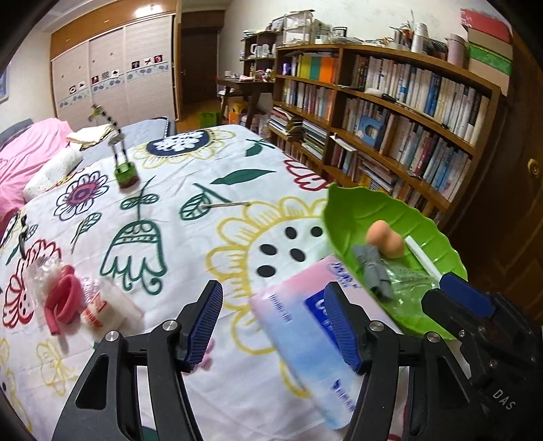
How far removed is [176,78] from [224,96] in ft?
3.60

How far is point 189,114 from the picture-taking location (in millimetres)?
3159

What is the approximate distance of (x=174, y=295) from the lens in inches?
7.37

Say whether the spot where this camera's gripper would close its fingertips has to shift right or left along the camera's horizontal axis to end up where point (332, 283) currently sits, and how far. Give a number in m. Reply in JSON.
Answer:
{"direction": "right", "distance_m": 0.034}

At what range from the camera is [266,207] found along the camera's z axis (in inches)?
11.46

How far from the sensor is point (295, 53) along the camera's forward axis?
116.4 cm

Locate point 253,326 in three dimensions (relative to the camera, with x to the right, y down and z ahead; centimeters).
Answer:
(-1.7, 8.8, 17.8)

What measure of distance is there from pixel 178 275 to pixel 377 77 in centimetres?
110.3

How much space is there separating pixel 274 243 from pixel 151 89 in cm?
359.7

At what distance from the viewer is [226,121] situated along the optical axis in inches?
102.39

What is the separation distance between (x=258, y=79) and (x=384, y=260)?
1881 millimetres

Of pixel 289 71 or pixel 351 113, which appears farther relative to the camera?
pixel 289 71

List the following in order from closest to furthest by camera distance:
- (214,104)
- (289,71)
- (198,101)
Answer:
1. (289,71)
2. (214,104)
3. (198,101)

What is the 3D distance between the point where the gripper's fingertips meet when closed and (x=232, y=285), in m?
0.09

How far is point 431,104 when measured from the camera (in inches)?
20.74

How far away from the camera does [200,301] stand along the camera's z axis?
0.307 ft

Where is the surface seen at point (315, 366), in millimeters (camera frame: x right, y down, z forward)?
(28, 90, 114)

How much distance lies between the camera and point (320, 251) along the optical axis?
245 millimetres

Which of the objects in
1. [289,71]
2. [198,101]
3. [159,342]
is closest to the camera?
[159,342]

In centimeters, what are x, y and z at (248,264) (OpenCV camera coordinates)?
(-2.6, 3.7, 22.5)

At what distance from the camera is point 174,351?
6.3 cm

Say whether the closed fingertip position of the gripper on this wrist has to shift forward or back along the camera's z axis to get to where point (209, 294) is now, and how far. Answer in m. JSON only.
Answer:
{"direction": "back", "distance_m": 0.030}

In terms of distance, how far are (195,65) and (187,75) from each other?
29.2cm

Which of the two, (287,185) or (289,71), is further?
(289,71)

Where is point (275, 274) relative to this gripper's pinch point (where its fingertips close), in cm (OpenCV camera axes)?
(0.3, 1.2, 8.8)

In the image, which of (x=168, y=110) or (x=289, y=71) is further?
(x=168, y=110)

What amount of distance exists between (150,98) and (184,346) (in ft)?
12.14
